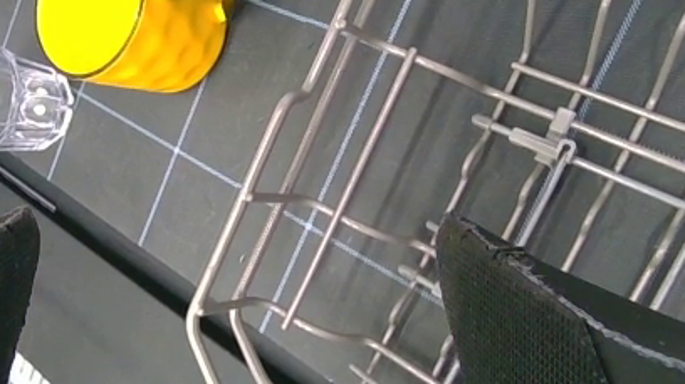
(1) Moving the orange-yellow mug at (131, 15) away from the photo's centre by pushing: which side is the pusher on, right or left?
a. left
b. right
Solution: b
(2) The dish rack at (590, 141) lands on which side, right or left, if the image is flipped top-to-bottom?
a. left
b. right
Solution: b
